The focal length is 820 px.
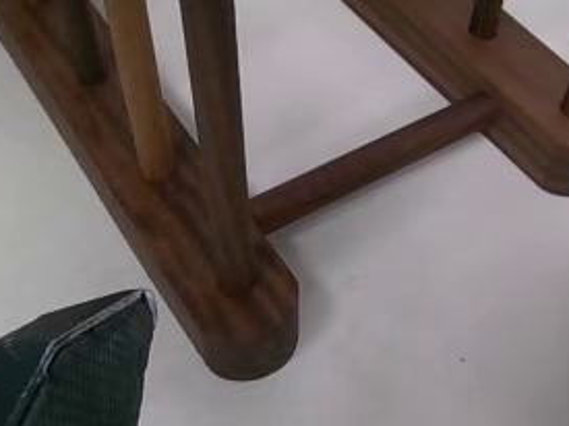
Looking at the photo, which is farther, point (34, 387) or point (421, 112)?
point (421, 112)

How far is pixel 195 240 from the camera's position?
181mm

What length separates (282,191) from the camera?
199 millimetres

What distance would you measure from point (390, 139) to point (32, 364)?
14.6 cm

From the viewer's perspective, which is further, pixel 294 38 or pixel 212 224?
pixel 294 38

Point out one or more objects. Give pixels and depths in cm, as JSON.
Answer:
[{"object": "rack", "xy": [224, 38], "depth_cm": 12.6}]

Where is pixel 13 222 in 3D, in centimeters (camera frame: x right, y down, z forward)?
(-6.8, 0.3, 21.3)

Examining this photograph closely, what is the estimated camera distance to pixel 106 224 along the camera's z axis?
0.212 m

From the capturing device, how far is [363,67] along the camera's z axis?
246 millimetres

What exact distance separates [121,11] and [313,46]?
9.8 cm

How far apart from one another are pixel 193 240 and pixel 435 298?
59 mm

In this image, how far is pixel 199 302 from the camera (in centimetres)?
17.1

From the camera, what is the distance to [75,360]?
79mm

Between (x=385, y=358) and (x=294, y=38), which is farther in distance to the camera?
(x=294, y=38)

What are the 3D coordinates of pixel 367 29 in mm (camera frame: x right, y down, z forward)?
(26, -57, 258)

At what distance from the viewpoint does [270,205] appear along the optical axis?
197 millimetres

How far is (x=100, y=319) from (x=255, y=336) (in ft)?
0.268

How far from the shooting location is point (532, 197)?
211 mm
